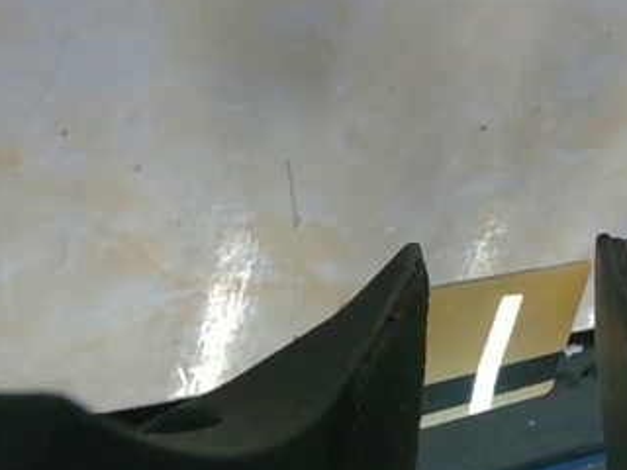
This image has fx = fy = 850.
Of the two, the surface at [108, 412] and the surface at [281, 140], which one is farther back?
surface at [108, 412]

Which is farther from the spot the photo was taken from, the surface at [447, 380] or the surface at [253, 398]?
surface at [447, 380]

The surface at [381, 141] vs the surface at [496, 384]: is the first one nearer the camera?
yes

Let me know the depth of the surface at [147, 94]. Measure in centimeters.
16.9

